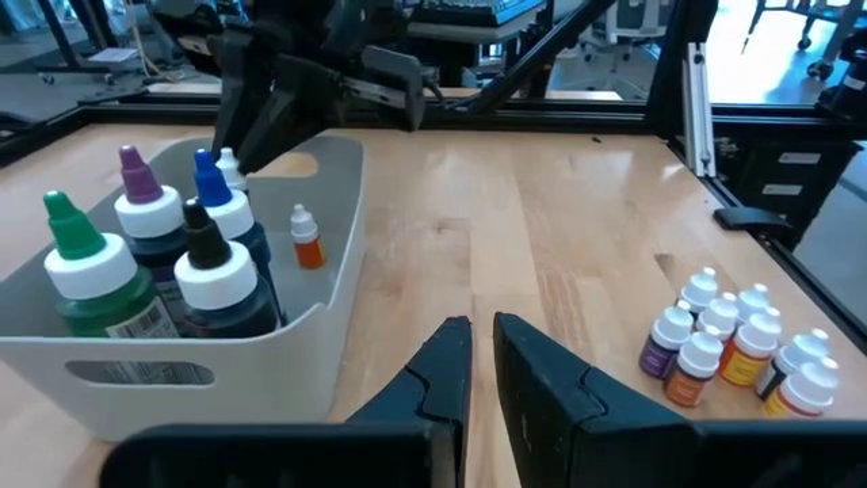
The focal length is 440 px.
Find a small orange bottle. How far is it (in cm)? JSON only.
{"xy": [305, 229], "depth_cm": 30.3}
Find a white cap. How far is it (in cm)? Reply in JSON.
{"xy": [88, 277], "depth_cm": 16.9}
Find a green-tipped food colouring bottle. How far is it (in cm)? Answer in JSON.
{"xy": [110, 307], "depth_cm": 17.7}
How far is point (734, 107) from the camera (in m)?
0.539
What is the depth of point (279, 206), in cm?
33.6
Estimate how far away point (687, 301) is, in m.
0.246
